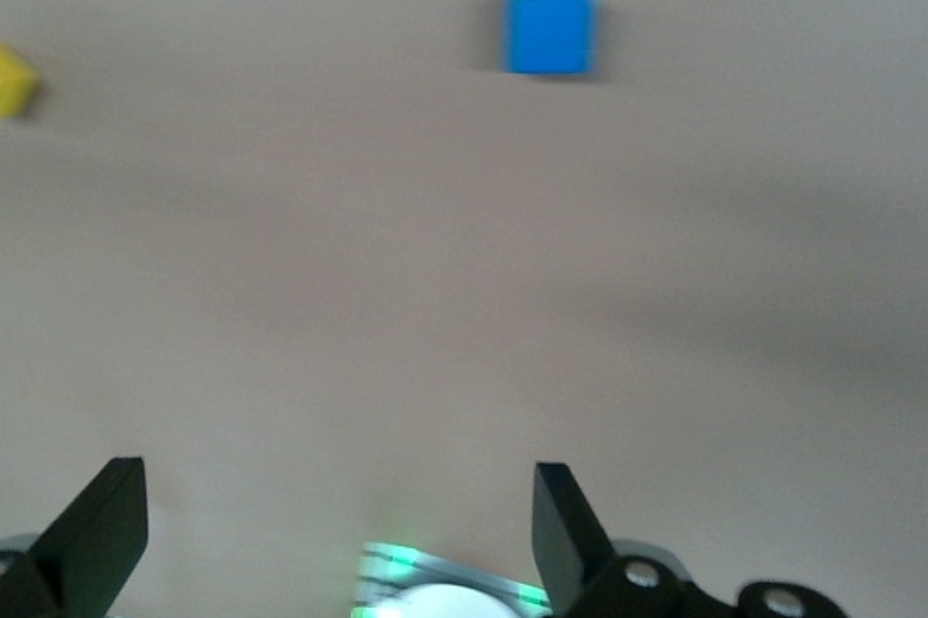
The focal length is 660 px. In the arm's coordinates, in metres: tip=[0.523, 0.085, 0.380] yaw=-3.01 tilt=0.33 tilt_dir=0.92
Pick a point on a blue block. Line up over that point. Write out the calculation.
Blue block: pixel (550, 26)
Going straight down, the gripper lands at: (487, 149)
Gap right in the picture ≈ 0.042 m
Gap up in the picture ≈ 0.094 m
Picture right, in the arm's axes = (cos(yaw), sin(yaw)) = (cos(-3.01), sin(-3.01)) = (-0.991, -0.131)
Picture up, in the arm's axes = (-sin(yaw), cos(yaw)) = (0.131, -0.991)
Move = gap right * picture right + gap up * picture up = 0.042 * (-0.991, -0.131) + 0.094 * (0.131, -0.991) = (-0.029, -0.099) m
New position = tip + move = (0.523, 0.085) + (-0.029, -0.099) = (0.494, -0.014) m
Distance to move = sqrt((-0.029)^2 + (-0.099)^2) = 0.103 m
Already lined up (within 0.02 m)? 0.103 >= 0.02, so no
